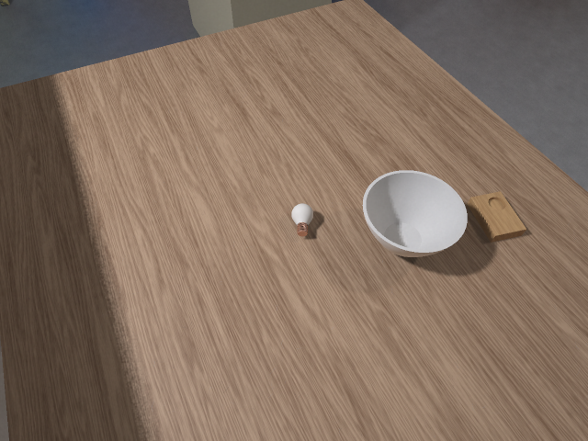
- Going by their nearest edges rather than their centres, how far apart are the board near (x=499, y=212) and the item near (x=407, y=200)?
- 8.0cm
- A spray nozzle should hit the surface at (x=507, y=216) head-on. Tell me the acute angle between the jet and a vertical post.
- 0°
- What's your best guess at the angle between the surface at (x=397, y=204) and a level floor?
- 59°
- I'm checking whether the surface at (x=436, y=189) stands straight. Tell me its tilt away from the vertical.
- 20°
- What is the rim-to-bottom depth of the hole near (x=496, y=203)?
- 0.6cm
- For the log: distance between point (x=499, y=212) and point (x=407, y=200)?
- 15.6cm
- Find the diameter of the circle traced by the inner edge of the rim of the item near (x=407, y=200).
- 14.2cm
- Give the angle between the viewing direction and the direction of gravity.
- 36°
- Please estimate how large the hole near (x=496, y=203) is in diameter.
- 2.8cm
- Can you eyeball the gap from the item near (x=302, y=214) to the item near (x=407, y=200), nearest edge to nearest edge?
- 8.9cm
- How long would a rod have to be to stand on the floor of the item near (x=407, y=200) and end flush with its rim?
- 7.9cm
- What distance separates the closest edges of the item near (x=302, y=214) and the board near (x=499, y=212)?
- 27.1cm
